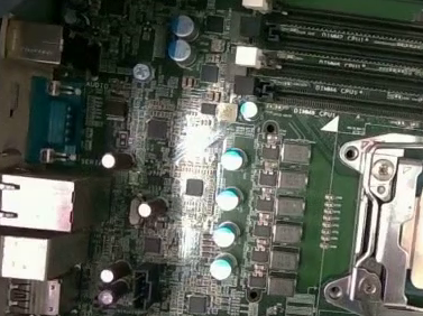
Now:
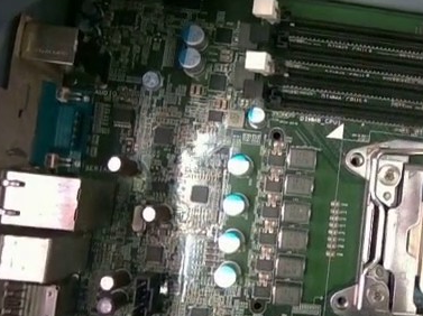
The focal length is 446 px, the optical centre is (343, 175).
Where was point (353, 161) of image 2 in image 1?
[348, 155]
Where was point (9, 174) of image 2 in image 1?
[4, 177]
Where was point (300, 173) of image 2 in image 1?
[294, 166]
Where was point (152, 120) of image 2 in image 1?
[144, 113]
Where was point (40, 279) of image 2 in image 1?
[42, 277]
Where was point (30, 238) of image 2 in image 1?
[29, 238]
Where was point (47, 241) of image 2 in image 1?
[46, 242]
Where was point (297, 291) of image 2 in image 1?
[291, 283]
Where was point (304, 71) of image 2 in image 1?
[298, 62]
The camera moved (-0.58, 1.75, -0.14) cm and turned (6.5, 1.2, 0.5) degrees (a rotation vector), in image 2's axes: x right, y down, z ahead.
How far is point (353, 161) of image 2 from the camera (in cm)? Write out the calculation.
Match in image 1: (348, 155)
Lens distortion: small
Corrected for the turn = (348, 155) rotated by (-6.5, -1.2, -0.5) degrees = (339, 206)
Parallax in y = 206 - 161 = 45 px
Pixels from centre = 206 - 175 = 31 px
Depth = (focal length · move down - pixels from centre · move ahead) / parallax = (446 · 1.75 - 31 · (-0.14)) / 45 = (780.5 - (-4.34)) / 45 = 784.84 / 45 = 17.4 cm
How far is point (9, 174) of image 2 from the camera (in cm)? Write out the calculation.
Match in image 1: (4, 177)
Lens distortion: too large to triangulate
Depth by eye ≈ 13.7 cm
